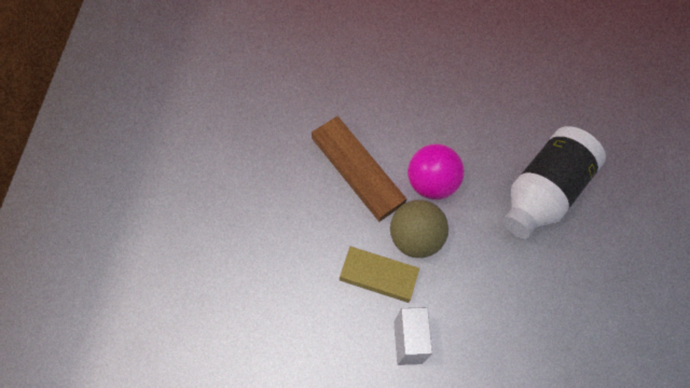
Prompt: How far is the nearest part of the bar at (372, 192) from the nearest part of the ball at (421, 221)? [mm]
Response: 9

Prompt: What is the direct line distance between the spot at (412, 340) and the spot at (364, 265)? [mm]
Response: 97

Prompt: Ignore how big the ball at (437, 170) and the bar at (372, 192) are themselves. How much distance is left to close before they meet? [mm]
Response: 11

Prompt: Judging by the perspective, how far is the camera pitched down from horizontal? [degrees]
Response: 67

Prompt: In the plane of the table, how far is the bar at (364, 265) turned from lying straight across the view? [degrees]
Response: 18

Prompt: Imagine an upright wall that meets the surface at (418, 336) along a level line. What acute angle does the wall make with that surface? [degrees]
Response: 90

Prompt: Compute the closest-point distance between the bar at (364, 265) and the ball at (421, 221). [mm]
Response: 8

